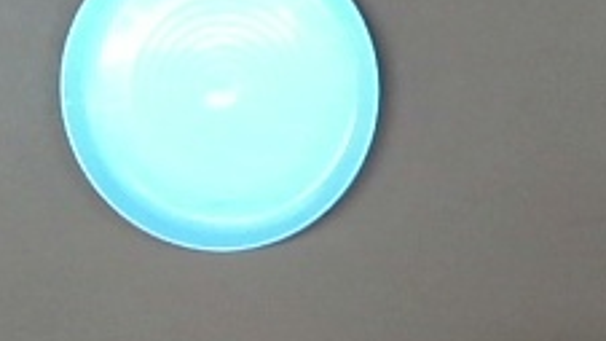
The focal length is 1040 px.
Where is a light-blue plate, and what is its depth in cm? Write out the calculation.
Position in the image: (218, 63)
Edge pixels: (60, 89), (379, 89)
Apparent size = 379 - 60 = 319 px
Actual size ≈ 18.6 cm
Depth = focal length · actual size / apparent size = 1040 · 18.6 / 319 = 60.6 cm
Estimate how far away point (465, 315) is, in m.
0.63
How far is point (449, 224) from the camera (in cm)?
62.0
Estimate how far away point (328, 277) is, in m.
0.63
